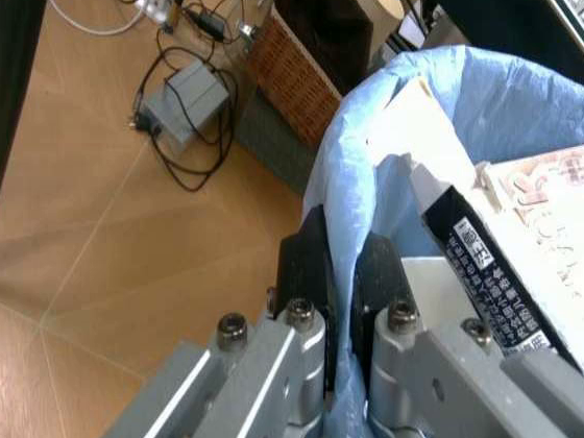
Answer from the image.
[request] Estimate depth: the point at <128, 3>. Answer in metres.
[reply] approx. 1.04 metres
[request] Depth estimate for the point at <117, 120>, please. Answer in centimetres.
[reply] approx. 87 centimetres
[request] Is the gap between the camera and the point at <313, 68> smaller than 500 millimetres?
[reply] no
